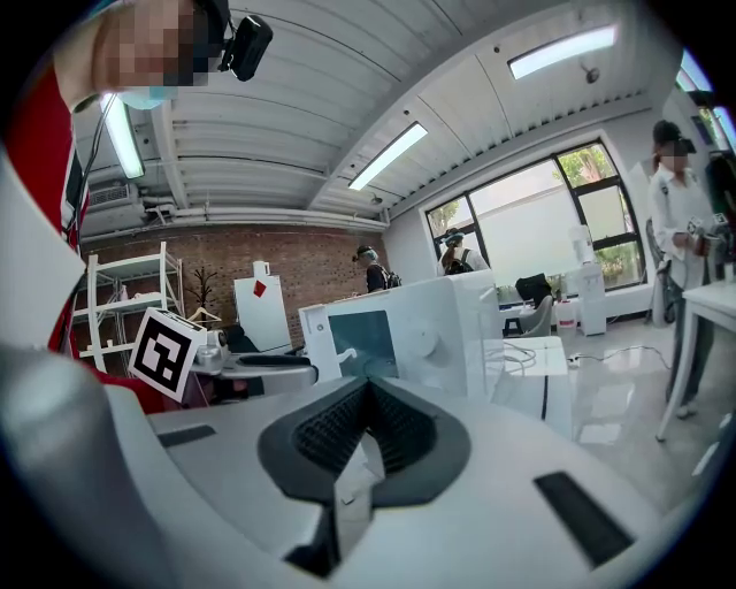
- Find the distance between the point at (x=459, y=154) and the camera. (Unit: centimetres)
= 206.8
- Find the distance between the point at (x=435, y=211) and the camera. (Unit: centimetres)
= 316.8
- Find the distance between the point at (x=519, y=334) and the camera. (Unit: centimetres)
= 110.2
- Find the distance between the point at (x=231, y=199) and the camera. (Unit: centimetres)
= 203.5
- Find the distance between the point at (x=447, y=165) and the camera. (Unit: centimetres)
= 232.3
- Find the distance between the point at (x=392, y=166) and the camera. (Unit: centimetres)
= 225.3
